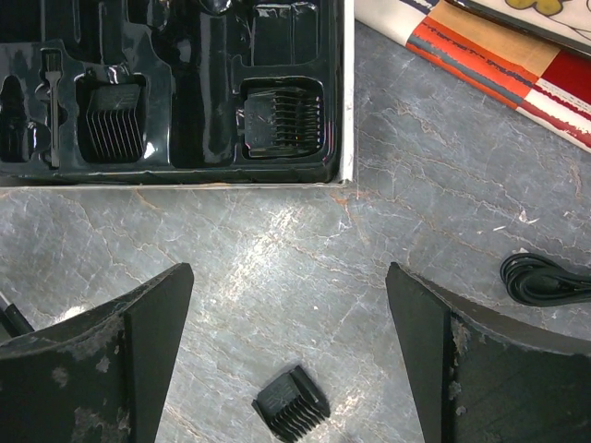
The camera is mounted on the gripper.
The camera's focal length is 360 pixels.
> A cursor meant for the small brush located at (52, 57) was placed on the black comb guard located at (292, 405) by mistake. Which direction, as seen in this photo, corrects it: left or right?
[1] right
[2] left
[2] left
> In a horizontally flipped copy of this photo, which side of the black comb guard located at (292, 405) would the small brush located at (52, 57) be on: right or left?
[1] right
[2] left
[1] right
